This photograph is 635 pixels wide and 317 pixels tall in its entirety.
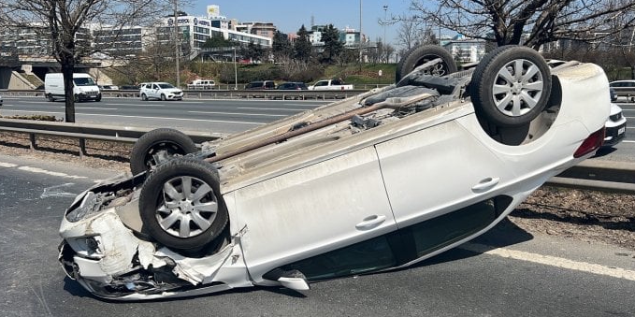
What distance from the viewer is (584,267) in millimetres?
4280

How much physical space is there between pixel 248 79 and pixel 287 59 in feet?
21.6

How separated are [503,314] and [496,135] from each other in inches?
50.3

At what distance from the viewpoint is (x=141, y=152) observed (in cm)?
535

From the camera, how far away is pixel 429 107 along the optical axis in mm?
4166

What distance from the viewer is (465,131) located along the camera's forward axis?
147 inches

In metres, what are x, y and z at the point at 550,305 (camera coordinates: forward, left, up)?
(3.66, -1.59, -1.00)

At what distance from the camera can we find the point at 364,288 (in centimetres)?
399

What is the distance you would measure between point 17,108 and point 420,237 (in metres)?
33.2

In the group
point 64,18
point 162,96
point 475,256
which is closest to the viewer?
point 475,256

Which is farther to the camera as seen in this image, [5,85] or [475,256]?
[5,85]

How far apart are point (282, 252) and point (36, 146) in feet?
33.0

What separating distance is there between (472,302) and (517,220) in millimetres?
2074

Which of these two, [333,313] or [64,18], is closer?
[333,313]

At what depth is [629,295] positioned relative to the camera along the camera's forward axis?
3.78m

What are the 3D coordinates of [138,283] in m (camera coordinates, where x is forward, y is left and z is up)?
(3.82, 1.27, -0.89)

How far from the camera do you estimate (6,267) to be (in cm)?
469

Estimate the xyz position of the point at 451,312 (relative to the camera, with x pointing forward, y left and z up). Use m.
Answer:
(3.60, -0.90, -1.04)

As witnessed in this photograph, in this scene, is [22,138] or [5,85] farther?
[5,85]

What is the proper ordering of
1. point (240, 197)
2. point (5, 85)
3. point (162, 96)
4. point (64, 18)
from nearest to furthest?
1. point (240, 197)
2. point (64, 18)
3. point (162, 96)
4. point (5, 85)

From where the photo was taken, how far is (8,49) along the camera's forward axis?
43.9 feet

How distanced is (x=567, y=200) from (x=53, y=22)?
11.3 metres

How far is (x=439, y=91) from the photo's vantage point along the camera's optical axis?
460 cm
